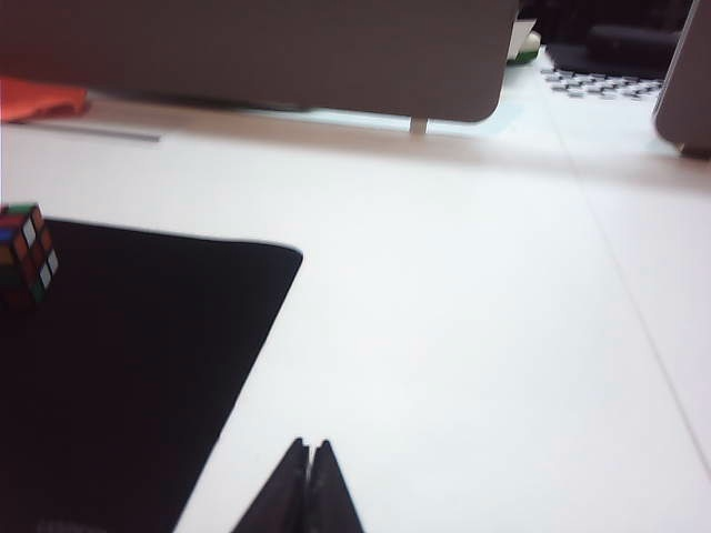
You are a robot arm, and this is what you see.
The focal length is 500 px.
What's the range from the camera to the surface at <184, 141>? 64.3 centimetres
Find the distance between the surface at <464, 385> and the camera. 32.2 centimetres
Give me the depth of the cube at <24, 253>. 34.5 centimetres
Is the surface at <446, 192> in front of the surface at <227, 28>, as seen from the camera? yes
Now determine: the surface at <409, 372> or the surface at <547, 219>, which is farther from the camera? the surface at <547, 219>
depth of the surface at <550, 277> 43.0 centimetres
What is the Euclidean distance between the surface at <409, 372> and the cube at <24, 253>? 27.2 centimetres
